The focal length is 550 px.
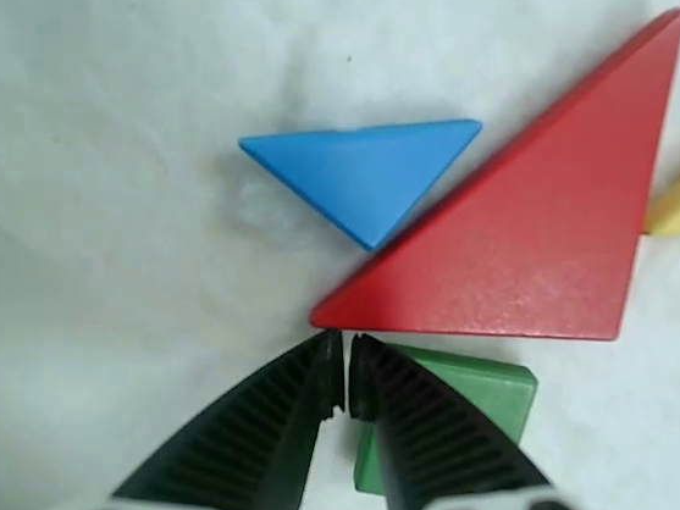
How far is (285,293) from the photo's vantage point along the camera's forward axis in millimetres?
125

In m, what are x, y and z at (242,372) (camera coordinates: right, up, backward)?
(-0.023, -0.028, -0.130)

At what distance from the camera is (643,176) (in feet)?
0.372

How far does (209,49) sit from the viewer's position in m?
0.112

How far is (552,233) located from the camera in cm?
11.6

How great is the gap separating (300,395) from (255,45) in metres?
0.069

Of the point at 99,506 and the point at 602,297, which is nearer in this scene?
the point at 99,506

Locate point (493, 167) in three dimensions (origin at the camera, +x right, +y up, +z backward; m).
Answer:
(0.032, 0.018, -0.115)

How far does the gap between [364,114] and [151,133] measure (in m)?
0.044

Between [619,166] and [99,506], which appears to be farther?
[619,166]

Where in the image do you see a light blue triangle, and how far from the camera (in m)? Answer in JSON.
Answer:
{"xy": [363, 172], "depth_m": 0.109}

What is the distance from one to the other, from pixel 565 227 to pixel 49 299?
0.113m

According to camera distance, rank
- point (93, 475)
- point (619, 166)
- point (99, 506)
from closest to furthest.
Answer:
point (99, 506), point (619, 166), point (93, 475)

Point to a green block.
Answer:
[479, 397]

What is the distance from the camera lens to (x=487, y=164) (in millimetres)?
118

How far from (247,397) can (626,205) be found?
8.7cm

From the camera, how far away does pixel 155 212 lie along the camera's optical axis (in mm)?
119

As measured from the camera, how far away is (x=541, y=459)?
0.140 meters

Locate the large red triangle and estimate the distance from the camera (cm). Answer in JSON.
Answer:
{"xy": [528, 245], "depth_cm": 11.7}

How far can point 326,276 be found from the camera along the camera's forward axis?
125 mm
